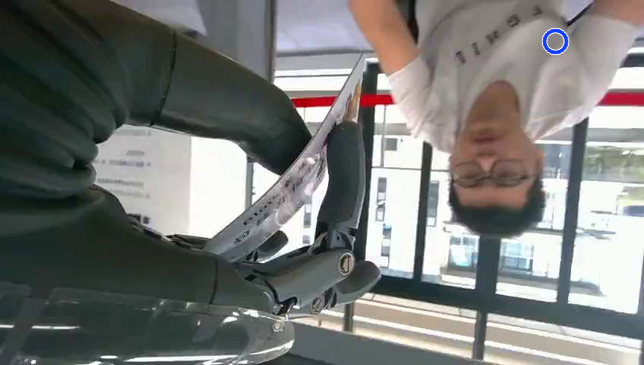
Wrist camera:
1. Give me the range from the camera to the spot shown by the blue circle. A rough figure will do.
685 mm
